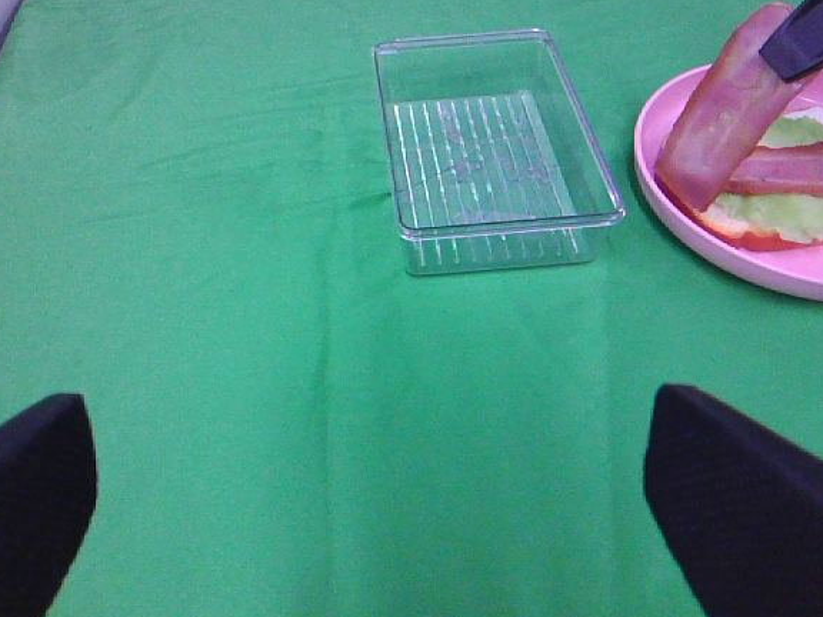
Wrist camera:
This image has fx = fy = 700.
Measured left/right from the fingertips, the plate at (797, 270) sits 26.3 centimeters to the right.
Looking through the camera, the plate is about 43.0 centimeters away.
